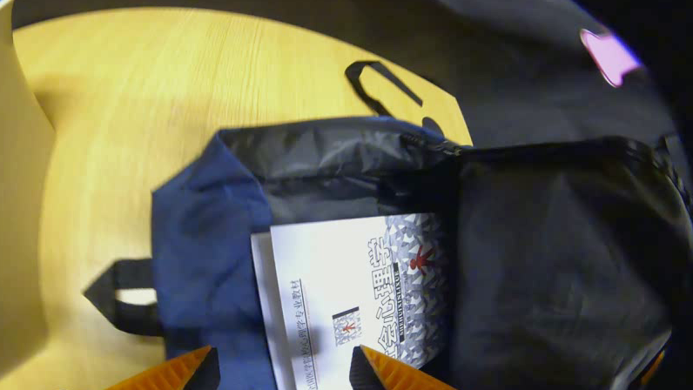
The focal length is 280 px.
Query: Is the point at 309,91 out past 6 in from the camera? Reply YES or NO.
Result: YES
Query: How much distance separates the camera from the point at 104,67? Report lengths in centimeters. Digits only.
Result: 17.0
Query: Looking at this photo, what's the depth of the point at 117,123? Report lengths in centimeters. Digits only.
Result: 16.7
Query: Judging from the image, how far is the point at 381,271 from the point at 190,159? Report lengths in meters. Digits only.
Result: 0.180
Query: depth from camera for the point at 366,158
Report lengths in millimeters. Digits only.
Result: 228
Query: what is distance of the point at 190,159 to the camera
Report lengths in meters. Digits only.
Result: 0.195
